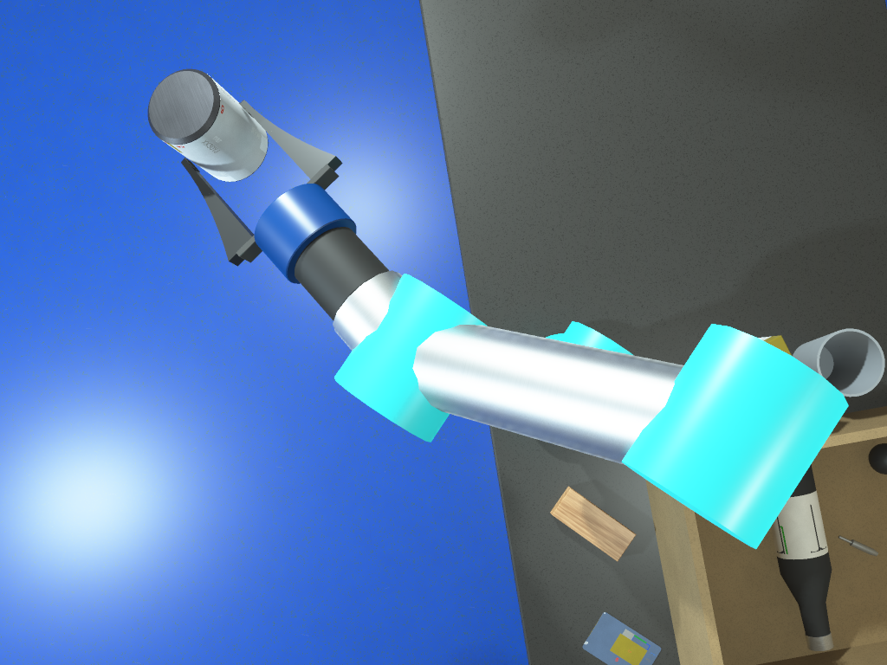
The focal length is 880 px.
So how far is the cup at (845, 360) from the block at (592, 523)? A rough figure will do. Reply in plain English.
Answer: 37cm
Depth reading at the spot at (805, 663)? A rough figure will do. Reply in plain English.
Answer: Its depth is about 109cm.
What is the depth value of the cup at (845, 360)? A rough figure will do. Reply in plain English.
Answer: Roughly 110cm.
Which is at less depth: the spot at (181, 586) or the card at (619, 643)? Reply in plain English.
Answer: The card at (619, 643) is nearer the lens.
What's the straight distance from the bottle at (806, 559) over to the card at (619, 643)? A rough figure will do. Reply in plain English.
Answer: About 25cm, straight-line.
